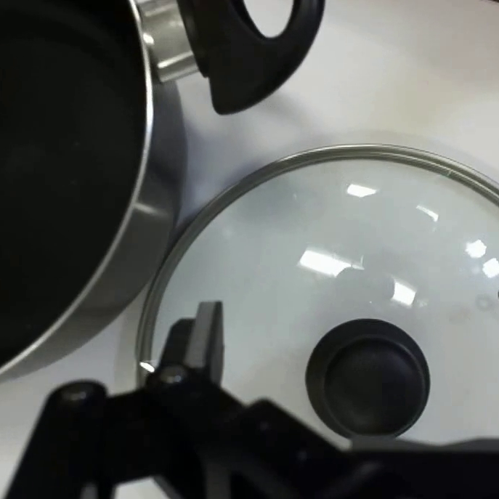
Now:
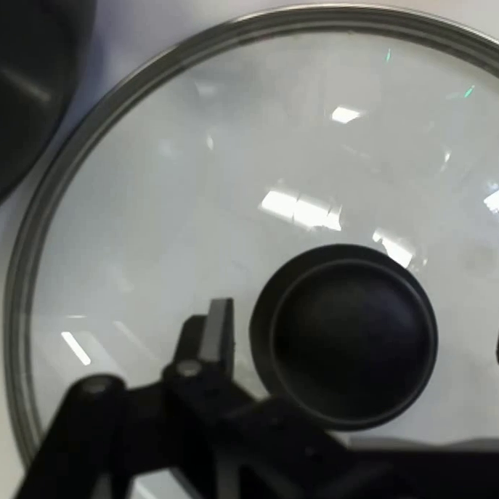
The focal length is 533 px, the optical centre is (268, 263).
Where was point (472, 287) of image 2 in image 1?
[455, 335]
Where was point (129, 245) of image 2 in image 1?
hidden
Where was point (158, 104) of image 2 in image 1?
[230, 217]
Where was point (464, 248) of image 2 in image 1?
[448, 308]
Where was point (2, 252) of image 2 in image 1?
[128, 325]
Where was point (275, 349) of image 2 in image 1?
[325, 391]
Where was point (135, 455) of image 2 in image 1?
on the gripper
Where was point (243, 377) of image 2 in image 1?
[301, 404]
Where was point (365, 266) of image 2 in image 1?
[379, 335]
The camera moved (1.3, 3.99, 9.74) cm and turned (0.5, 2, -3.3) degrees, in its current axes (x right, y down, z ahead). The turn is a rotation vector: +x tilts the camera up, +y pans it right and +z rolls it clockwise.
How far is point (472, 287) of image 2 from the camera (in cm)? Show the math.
In image 1: (455, 335)
Lens distortion: small
Without the rotation = (455, 335) rotated by (-0.5, -2, 3.3) degrees = (430, 349)
Disparity in y = 349 - 287 = 62 px
Pixels from centre = 349 - 263 = 86 px
Depth = (focal length * move down - pixels from centre * move ahead) / disparity = (533 * 3.99 - 86 * 9.74) / 62 = (2126.67 - 837.64) / 62 = 1289.03 / 62 = 20.8 cm
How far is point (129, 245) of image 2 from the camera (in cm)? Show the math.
In image 1: hidden, so can't triangulate
Depth: about 21.9 cm
